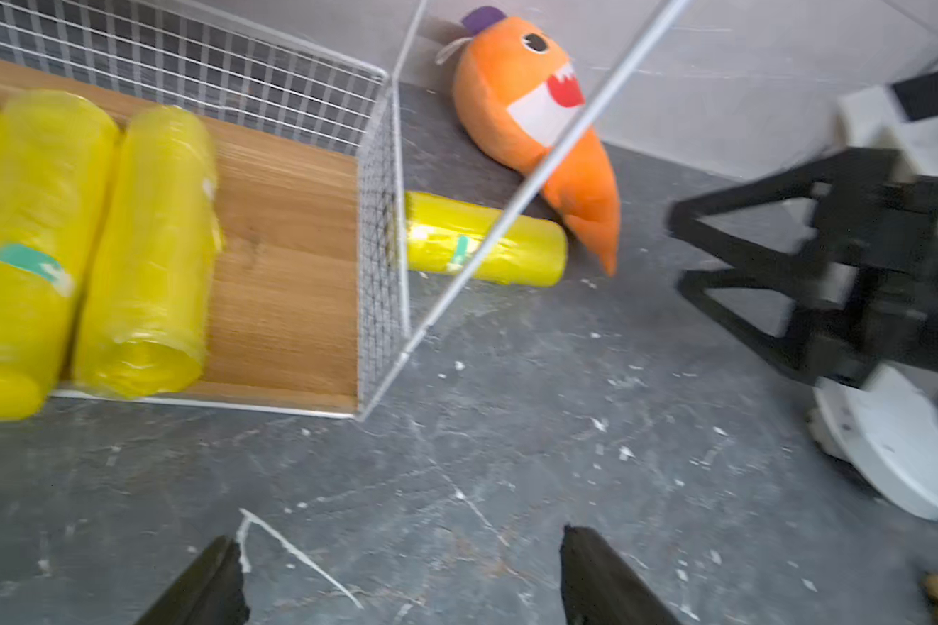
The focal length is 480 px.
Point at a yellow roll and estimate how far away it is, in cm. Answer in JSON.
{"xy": [143, 321], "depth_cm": 18.8}
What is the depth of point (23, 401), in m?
0.184
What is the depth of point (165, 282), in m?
0.200
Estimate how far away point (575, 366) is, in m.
0.360
